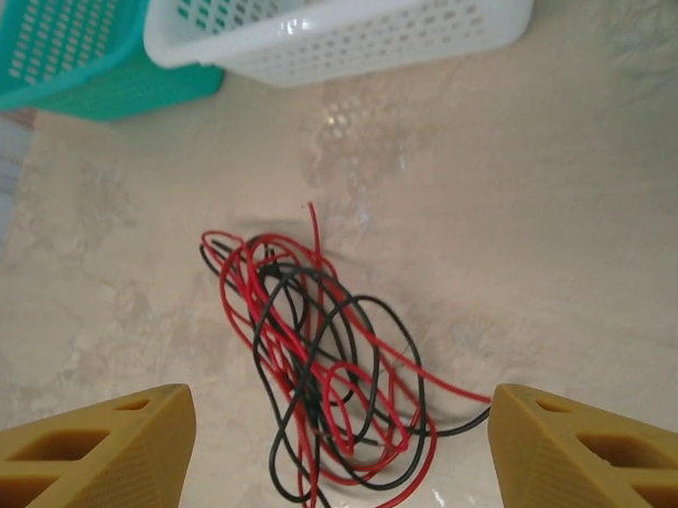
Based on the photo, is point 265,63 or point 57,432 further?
point 265,63

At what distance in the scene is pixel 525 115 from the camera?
256 mm

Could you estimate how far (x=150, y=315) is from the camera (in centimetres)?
38.9

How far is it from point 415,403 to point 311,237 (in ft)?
0.44

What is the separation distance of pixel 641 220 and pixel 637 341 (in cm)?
6.0

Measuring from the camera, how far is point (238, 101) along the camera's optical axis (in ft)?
1.27

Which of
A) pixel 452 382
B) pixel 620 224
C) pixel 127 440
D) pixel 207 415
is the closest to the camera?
pixel 127 440

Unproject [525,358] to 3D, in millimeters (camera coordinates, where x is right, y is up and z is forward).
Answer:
(99, -55, 230)

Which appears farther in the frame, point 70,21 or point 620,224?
point 70,21

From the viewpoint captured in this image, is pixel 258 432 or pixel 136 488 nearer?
pixel 136 488

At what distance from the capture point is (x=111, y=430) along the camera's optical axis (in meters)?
0.07

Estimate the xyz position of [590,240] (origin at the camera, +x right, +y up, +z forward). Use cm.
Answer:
(13.1, 0.7, 22.5)

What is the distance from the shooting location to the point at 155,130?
444mm

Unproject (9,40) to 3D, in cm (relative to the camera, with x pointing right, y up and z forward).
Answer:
(-33.8, 21.9, 43.9)

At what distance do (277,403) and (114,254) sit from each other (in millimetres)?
251

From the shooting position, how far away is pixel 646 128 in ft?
0.73

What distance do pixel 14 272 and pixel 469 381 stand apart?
0.56 m

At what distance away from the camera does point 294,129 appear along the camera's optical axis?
347 mm

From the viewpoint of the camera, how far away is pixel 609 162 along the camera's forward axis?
0.23 metres

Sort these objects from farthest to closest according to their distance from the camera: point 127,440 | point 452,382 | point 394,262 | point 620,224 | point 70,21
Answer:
point 70,21, point 394,262, point 452,382, point 620,224, point 127,440

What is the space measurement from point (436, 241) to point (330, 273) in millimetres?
77

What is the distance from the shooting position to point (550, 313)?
228mm

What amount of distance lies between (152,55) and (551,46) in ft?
0.82
